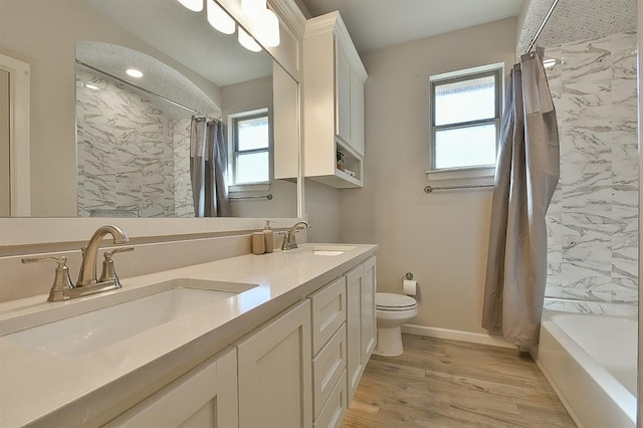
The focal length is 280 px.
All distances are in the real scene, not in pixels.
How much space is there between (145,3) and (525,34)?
2438 mm

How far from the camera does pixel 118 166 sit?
88 centimetres

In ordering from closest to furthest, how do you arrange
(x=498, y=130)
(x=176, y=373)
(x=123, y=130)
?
(x=176, y=373) < (x=123, y=130) < (x=498, y=130)

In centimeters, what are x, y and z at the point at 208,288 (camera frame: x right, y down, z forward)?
(-34, 23, 84)

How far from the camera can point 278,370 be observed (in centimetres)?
71

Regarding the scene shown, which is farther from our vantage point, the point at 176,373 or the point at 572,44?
the point at 572,44

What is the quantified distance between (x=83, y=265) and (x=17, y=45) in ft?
1.77

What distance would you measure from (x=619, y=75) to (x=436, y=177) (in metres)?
1.40

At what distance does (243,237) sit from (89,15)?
973 millimetres

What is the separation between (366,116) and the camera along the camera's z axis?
267 centimetres

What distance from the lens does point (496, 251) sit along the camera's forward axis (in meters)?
2.13

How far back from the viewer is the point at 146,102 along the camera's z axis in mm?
972

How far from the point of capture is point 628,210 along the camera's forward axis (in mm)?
1982

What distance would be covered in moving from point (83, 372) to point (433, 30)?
2.94 m

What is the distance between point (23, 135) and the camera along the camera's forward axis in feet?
2.16

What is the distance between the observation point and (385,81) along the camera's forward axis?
8.52ft

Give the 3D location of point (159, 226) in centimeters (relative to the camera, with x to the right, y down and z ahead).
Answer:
(-57, 4, 97)

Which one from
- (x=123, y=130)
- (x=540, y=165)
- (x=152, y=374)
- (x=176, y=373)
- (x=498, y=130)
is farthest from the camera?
(x=498, y=130)

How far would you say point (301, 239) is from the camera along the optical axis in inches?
80.0

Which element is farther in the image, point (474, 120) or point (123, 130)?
point (474, 120)

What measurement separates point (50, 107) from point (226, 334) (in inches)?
29.5

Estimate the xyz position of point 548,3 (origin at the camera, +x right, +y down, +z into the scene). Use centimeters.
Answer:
(143, -133, 176)

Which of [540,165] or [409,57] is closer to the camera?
[540,165]
